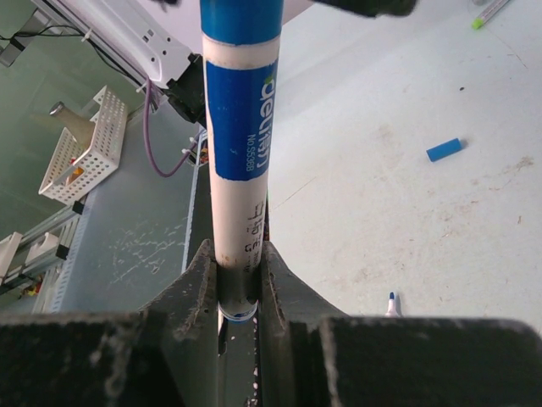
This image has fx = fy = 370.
Prompt: In terms of depth, which comes first from the camera: point (47, 61) or point (315, 223)?
Response: I'd say point (315, 223).

Prompt: Along the viewing direction, how far away is point (340, 52), in mm?
Response: Estimated at 568 mm.

Prompt: Give me the depth of point (117, 102). [mm]
Response: About 987 mm.

